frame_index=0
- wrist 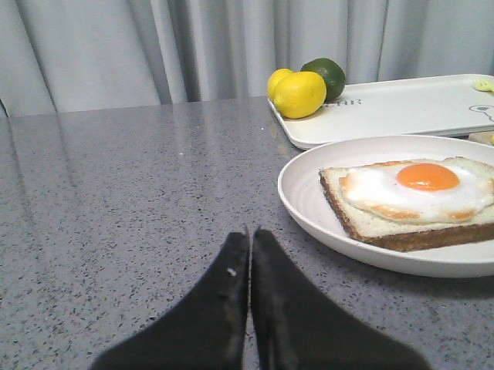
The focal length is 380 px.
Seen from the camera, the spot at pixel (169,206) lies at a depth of 333 millimeters.
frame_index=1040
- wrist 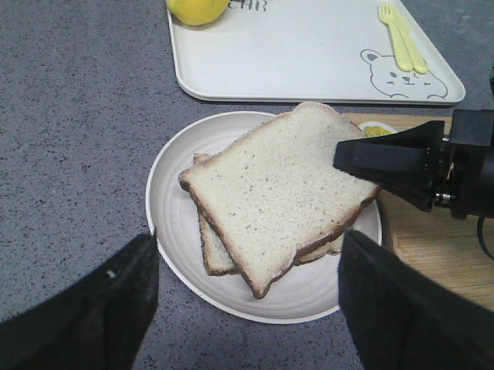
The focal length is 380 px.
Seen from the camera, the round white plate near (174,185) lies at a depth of 325 millimeters.
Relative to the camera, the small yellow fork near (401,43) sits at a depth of 545 millimeters.
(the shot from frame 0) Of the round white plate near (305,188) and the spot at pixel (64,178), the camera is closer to the round white plate near (305,188).
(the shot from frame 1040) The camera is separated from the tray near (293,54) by 488 millimeters.
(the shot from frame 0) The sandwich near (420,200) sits 257 millimeters from the camera.
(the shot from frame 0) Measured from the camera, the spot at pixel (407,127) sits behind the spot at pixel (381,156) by 104 millimeters.
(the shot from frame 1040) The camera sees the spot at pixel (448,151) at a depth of 242 millimeters.
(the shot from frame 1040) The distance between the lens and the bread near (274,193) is 288 millimeters.
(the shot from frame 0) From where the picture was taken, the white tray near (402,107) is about 551 millimeters away.
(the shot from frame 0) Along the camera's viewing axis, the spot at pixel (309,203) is 303 millimeters out.
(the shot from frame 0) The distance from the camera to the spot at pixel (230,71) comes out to 722 millimeters.
